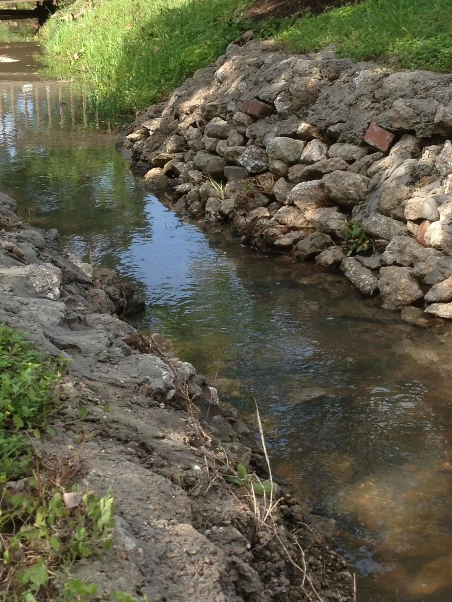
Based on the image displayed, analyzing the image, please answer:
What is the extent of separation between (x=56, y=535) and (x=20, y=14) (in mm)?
26615

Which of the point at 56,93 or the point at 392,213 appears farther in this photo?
the point at 56,93

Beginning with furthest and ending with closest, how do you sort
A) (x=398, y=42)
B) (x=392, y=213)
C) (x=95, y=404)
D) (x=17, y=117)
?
(x=17, y=117), (x=398, y=42), (x=392, y=213), (x=95, y=404)

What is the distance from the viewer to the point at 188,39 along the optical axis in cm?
1348

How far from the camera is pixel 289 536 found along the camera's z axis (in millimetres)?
3189

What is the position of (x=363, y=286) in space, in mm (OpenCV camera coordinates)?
(1298, -140, 6699)

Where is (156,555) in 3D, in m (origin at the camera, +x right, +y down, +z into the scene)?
(-0.25, 0.91, 2.52)

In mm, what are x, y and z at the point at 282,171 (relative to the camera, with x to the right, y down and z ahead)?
(678, -1540, 8422)

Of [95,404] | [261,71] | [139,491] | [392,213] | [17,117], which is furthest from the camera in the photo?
[17,117]

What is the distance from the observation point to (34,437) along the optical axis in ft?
9.33

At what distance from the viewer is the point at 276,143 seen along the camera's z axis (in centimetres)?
840

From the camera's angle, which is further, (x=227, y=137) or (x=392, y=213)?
(x=227, y=137)

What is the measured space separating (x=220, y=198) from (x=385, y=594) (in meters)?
6.45

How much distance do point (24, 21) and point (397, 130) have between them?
22.7 metres

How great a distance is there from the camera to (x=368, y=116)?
7.76 m

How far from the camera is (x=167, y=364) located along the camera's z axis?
407 cm

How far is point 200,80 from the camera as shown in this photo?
38.5 feet

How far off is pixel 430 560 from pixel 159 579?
1.67m

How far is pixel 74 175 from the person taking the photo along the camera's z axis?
10.6 meters

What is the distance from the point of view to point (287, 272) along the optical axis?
7344 mm

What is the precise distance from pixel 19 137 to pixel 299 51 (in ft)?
17.9

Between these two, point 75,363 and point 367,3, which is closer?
point 75,363

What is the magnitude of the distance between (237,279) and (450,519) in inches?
150
